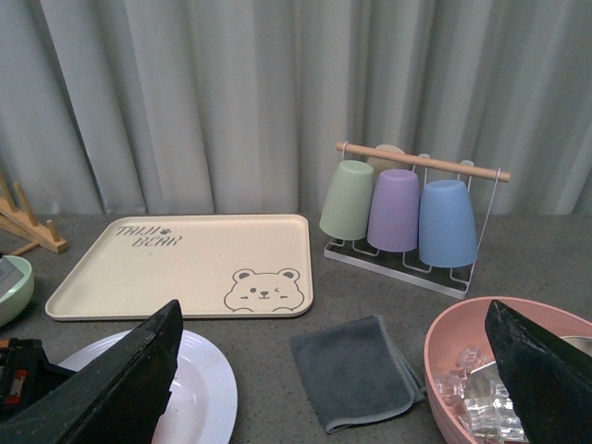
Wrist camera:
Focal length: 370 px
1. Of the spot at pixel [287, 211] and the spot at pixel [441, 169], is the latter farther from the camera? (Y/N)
N
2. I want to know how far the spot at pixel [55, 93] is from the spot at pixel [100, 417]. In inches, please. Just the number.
29.9
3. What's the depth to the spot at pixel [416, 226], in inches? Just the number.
21.0
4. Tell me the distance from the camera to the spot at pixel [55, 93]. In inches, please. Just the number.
25.7
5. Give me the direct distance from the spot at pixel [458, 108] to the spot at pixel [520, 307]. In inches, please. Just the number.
16.5
